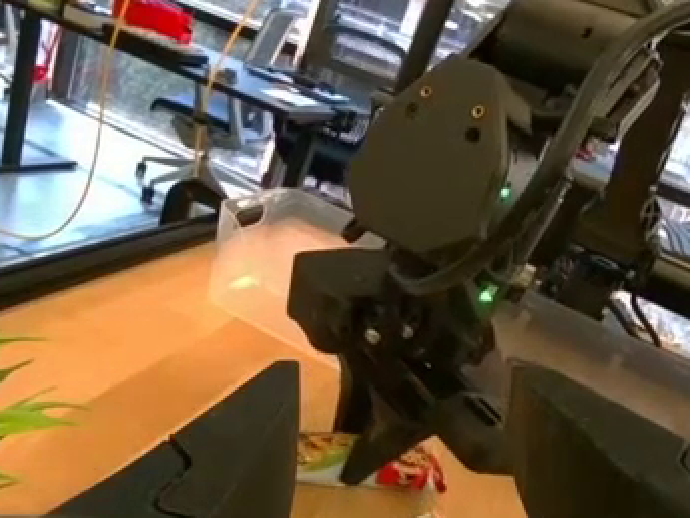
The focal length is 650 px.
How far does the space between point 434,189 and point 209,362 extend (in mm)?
244

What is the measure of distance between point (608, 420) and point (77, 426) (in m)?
0.32

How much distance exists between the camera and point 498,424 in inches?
11.32

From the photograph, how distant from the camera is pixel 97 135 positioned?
3594 mm

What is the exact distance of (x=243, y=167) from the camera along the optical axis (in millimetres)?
3263

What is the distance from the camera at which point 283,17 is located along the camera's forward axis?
123.91 inches

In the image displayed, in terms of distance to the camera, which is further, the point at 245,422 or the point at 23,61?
the point at 23,61

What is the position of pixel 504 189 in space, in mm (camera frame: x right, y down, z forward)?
(61, -27, 254)

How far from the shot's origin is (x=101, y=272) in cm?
50.2

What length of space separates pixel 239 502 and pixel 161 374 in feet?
1.18

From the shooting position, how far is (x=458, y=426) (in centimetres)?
28.9

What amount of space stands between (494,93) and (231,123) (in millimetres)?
2802

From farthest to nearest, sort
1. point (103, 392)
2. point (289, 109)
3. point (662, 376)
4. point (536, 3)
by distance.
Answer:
point (289, 109), point (662, 376), point (103, 392), point (536, 3)

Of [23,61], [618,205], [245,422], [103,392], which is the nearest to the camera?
[245,422]

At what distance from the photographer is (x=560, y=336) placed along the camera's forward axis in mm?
556

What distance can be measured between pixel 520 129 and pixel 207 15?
12.444 ft

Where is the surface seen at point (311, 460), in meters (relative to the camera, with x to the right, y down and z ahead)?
(-0.019, 0.114, 0.365)

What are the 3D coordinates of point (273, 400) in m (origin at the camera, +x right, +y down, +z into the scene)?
(-0.010, 0.019, 0.086)

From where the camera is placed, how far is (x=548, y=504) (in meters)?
0.09

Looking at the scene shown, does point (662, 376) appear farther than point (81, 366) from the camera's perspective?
Yes

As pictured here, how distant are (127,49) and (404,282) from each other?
6.825ft

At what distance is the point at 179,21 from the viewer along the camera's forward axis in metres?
2.29
